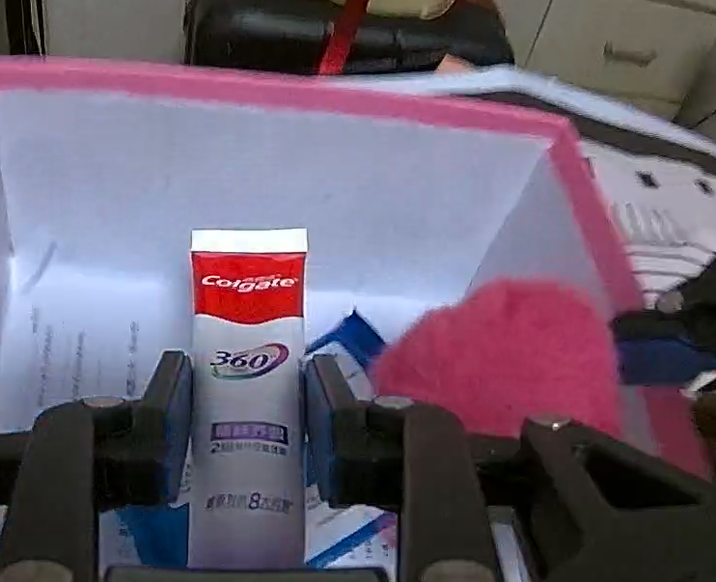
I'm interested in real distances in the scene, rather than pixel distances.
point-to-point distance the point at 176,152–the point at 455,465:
6.9 inches
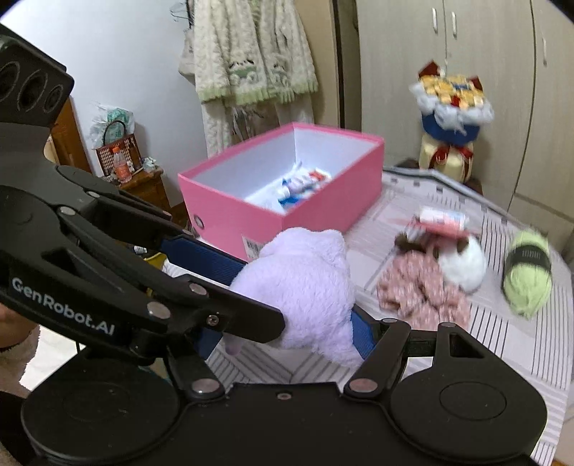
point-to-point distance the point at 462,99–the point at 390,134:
17.5 inches
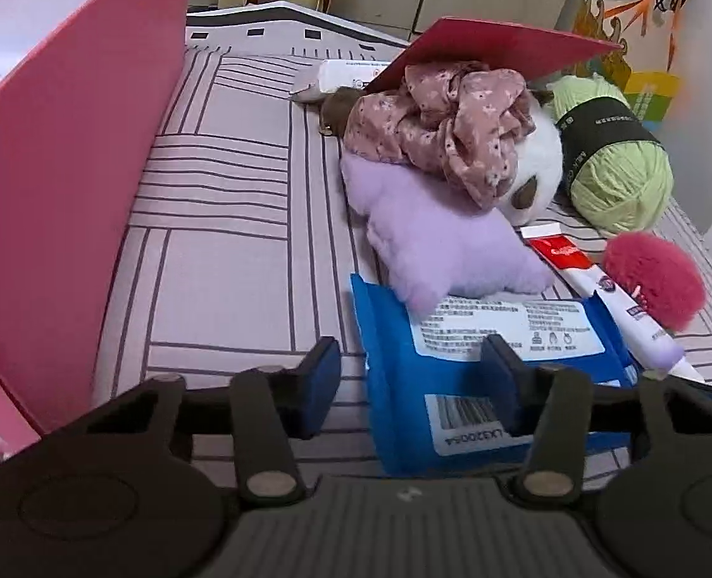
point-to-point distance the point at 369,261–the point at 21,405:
6.2 inches
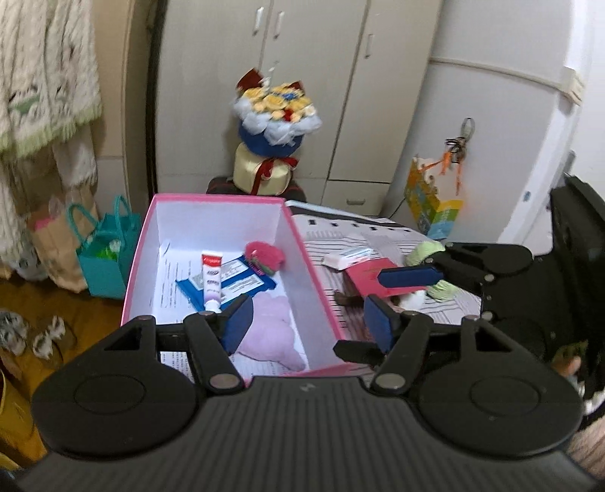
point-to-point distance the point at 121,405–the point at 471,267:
8.6 inches
